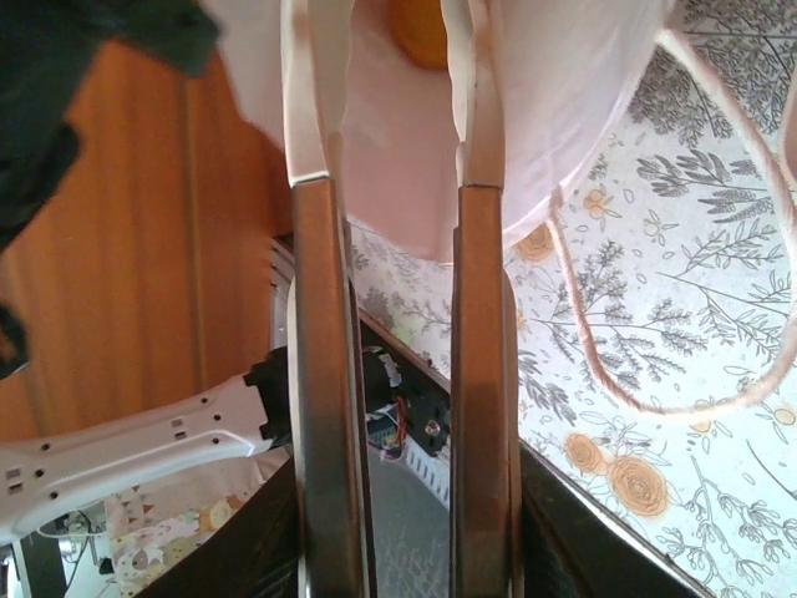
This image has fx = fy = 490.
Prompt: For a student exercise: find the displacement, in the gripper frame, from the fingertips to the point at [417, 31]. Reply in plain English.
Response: 0.7 cm right, 8.7 cm up and 26.1 cm forward.

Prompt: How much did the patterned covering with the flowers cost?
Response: Can't tell its price from a photo.

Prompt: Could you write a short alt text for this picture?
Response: A robot gripper reaches toward a pale pink container with a rope handle, above a surface with a floral print.

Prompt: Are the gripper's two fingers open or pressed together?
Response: They are open, with a gap between them.

